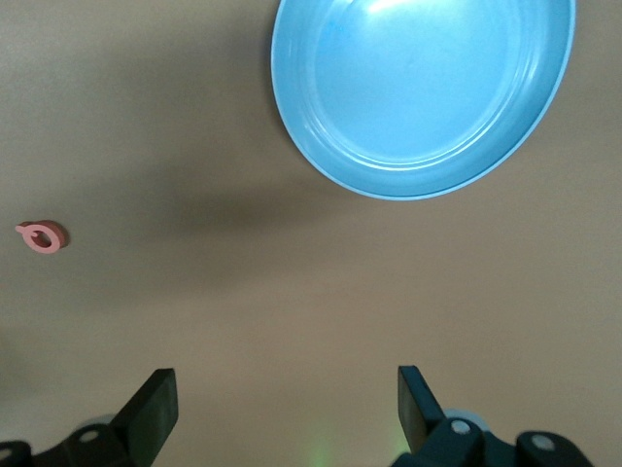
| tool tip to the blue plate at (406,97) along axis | 0.134 meters |
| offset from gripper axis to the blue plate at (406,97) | right by 0.082 meters, then up by 0.148 meters |
